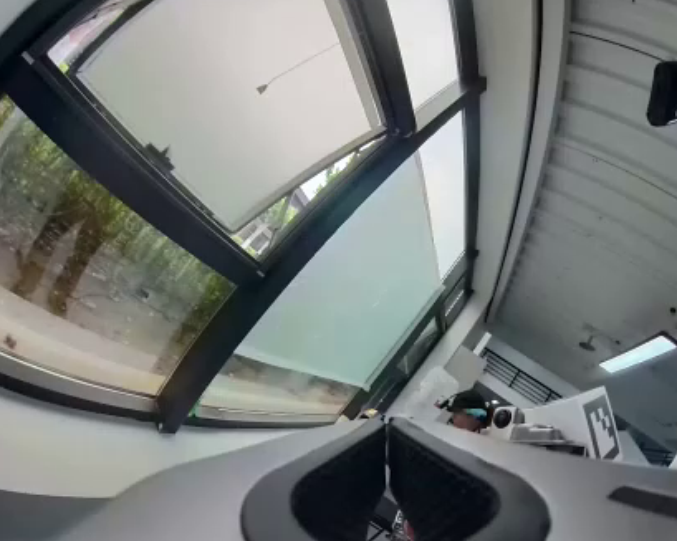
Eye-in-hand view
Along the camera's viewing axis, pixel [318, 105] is 864mm out.
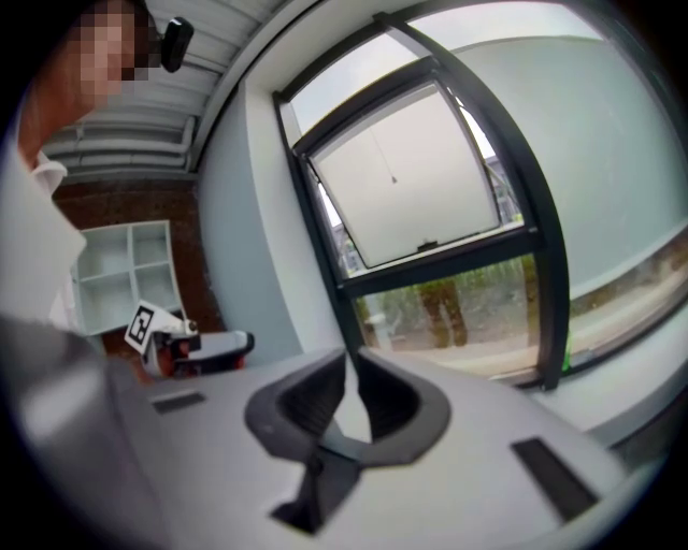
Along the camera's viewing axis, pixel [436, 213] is 755mm out.
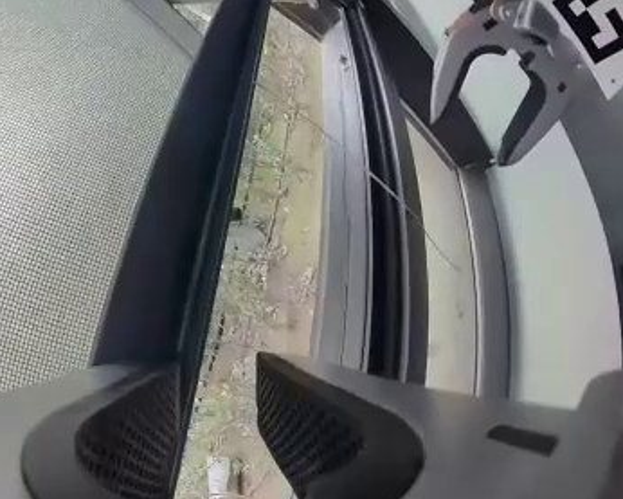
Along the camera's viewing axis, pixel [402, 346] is 218mm out.
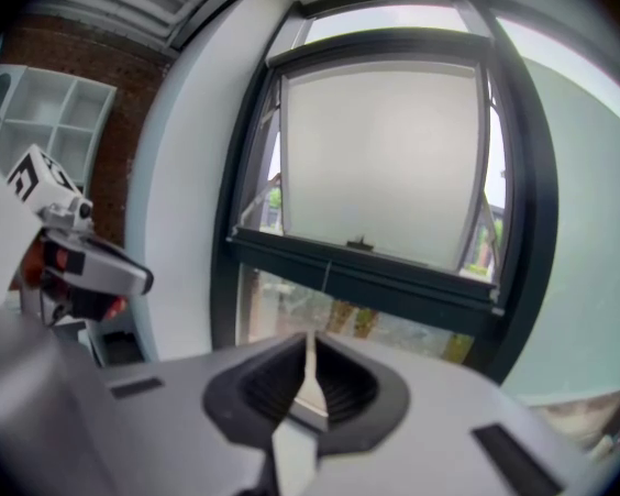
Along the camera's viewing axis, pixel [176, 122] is 356mm out.
